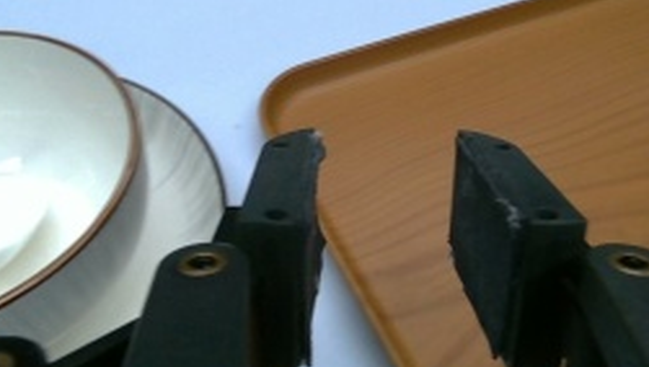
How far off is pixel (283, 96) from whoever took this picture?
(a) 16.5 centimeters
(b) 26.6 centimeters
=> b
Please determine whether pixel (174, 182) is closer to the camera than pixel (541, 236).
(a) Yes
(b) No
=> b
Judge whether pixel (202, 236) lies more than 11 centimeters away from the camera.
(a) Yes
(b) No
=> a
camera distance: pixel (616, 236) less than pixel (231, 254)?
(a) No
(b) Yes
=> a
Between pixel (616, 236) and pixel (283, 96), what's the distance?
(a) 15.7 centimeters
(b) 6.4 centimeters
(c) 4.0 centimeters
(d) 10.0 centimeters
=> a
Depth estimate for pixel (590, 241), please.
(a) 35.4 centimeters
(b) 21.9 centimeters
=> b
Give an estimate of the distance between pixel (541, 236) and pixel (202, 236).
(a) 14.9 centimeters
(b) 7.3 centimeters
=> a
